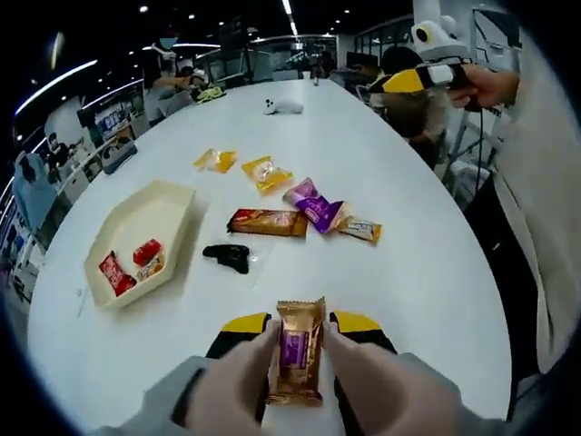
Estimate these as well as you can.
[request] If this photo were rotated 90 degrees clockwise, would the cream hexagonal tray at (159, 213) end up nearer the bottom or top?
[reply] top
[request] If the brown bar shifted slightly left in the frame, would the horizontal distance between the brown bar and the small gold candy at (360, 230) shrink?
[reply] no
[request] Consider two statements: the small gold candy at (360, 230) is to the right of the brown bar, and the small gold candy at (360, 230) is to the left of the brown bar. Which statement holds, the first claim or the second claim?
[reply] the first claim
